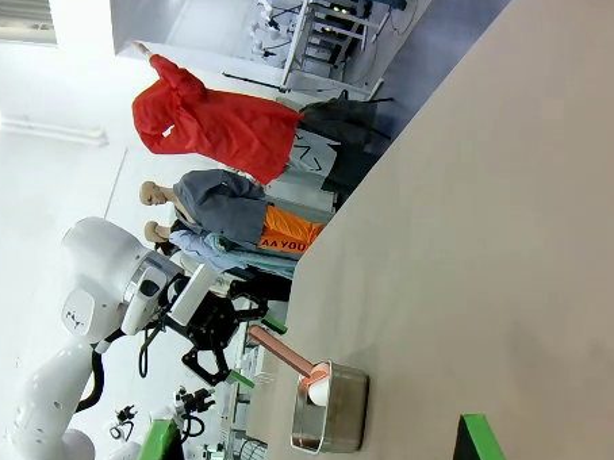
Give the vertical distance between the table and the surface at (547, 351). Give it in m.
0.000 metres.
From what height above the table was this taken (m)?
0.231 metres.
